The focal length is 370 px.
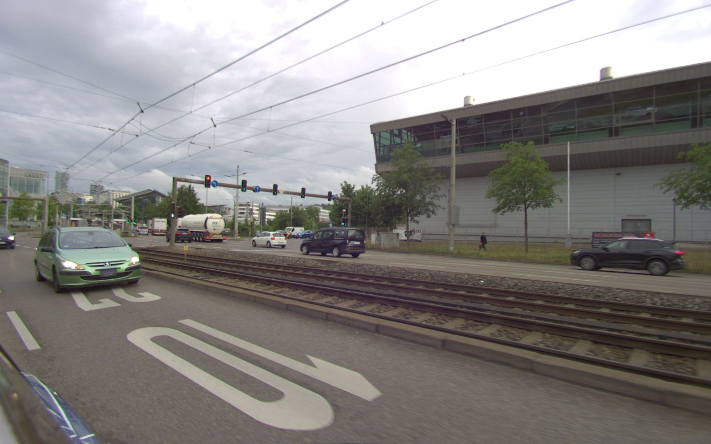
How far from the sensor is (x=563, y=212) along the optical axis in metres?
40.9

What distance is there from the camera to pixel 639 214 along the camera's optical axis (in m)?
36.8

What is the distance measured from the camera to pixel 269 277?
40.4 ft

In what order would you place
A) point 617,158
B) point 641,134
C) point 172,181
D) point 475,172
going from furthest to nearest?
1. point 475,172
2. point 617,158
3. point 641,134
4. point 172,181

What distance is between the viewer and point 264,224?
73050mm

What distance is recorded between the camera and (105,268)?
944 centimetres

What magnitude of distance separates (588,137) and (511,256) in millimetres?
17691

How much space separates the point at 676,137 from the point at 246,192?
125ft

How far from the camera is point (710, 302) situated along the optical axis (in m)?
7.60

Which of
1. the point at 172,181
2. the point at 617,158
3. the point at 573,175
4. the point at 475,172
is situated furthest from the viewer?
the point at 475,172

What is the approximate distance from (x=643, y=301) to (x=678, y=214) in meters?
36.5

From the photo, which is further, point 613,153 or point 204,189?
point 613,153

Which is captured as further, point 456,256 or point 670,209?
point 670,209

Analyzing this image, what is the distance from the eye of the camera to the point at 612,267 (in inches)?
691

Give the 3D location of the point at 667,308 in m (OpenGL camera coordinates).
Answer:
(6.25, -1.68, -7.26)

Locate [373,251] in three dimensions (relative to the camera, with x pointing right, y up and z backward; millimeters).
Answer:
(1389, -1744, -21950)

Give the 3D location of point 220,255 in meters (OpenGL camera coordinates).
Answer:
(-7.72, -2.02, -22.06)

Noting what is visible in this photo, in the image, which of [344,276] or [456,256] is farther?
[456,256]

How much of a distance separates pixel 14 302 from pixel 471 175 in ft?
148

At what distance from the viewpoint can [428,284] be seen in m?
10.9

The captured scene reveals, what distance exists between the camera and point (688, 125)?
31760 mm

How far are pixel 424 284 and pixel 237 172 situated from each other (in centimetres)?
4780

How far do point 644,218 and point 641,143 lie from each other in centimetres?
770
